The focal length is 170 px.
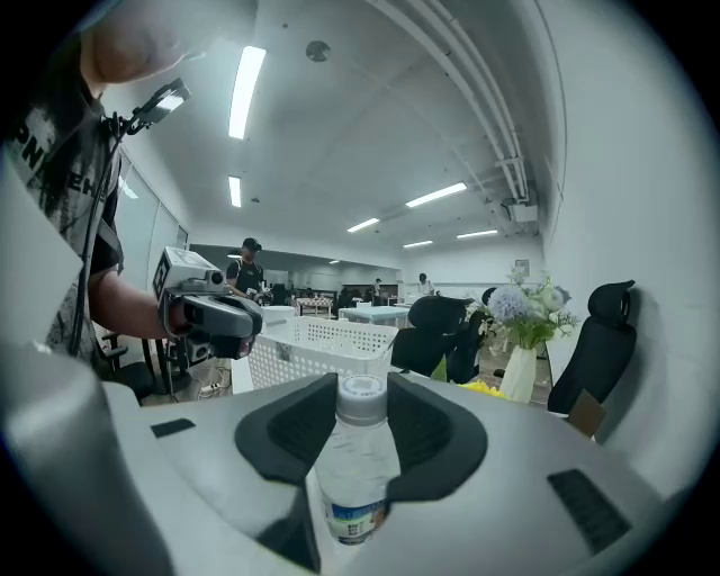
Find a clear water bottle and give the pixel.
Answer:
[357, 474]

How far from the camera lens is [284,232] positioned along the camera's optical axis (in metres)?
4.79

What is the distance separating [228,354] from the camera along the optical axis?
0.619 ft

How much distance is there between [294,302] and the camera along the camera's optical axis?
4.35 metres

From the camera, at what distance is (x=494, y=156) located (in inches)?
85.40

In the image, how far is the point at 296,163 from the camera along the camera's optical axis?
291.7 cm

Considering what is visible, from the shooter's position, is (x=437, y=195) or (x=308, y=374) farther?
(x=437, y=195)

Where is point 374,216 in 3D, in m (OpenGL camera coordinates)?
(0.377, 2.463, -5.460)

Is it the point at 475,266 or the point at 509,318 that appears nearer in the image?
the point at 509,318

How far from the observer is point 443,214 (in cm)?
467.8

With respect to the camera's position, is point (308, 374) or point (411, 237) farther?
point (411, 237)

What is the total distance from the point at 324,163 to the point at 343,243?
2996 millimetres

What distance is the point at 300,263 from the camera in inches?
212.87

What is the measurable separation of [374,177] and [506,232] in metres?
4.28

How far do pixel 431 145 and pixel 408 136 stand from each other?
0.45 m

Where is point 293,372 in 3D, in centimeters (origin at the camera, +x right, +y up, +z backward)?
(-13.9, -16.6, -30.6)

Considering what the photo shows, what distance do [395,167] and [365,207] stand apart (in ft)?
6.27

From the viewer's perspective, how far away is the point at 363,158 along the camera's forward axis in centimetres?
283.2
